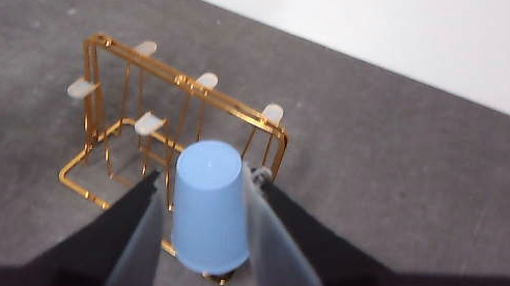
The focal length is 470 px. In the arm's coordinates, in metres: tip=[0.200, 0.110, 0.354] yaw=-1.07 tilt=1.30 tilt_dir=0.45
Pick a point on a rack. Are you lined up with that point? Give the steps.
Rack: at (121, 50)
Where the gripper would land if lowered straight down: below the image
Error right in the image ~ -0.061 m
Error up in the image ~ 0.322 m
Image right, in the arm's axes = (cos(yaw), sin(yaw)) = (cos(-1.07), sin(-1.07)) = (0.480, -0.877)
Image up, in the arm's axes = (-sin(yaw), cos(yaw)) = (0.877, 0.480)
Move = error right * image right + error up * image up = -0.061 * (0.480, -0.877) + 0.322 * (0.877, 0.480) = (0.253, 0.208) m
Target = tip + move = (0.200, 0.110) + (0.253, 0.208) = (0.453, 0.318) m
Distance to move = sqrt(0.253**2 + 0.208**2) = 0.328 m
Lined up (within 0.02 m)? 0.328 >= 0.02, so no
